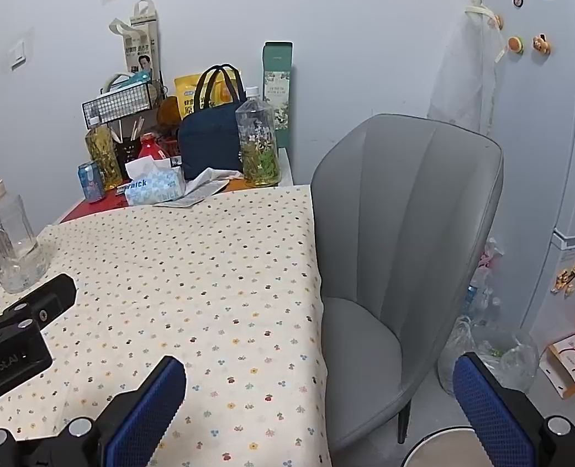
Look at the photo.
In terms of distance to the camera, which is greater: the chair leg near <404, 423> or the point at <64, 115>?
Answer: The point at <64, 115>
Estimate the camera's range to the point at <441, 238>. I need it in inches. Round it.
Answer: Approximately 22 in
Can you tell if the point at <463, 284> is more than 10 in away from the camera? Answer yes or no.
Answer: Yes
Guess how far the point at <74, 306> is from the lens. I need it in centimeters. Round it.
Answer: Approximately 45 cm
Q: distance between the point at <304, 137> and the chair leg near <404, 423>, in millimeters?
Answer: Approximately 983 mm
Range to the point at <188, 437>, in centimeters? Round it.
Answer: Approximately 26 cm
